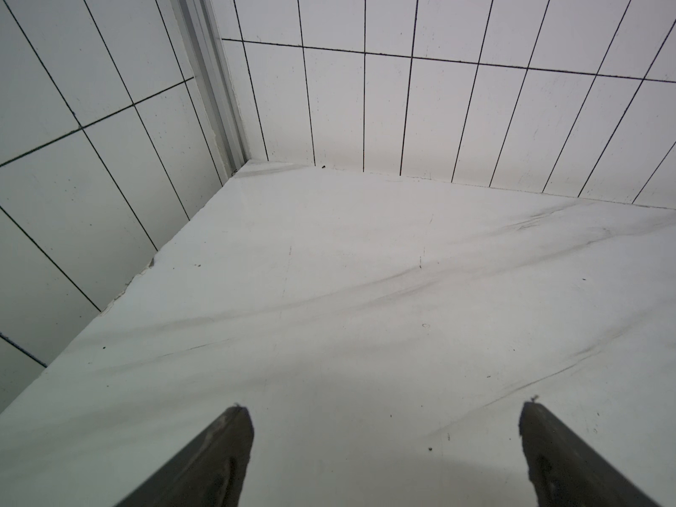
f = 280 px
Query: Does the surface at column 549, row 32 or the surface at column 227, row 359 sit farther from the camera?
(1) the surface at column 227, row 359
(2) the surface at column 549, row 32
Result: 2
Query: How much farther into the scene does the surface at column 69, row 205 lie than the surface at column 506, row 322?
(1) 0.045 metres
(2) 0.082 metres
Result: 1
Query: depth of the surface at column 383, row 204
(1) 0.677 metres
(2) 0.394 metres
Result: 2
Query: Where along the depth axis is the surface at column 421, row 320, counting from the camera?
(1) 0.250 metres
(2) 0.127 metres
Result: 1
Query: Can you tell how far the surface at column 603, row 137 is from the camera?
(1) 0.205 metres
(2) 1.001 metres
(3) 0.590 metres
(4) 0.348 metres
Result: 4
